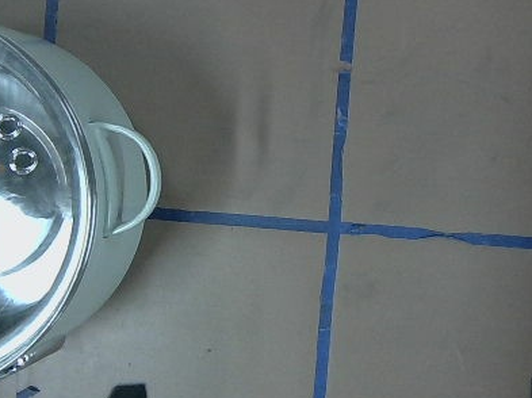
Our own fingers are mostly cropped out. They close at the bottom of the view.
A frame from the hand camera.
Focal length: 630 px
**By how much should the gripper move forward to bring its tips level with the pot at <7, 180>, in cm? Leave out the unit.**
32.0

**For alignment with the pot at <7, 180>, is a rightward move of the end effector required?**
nope

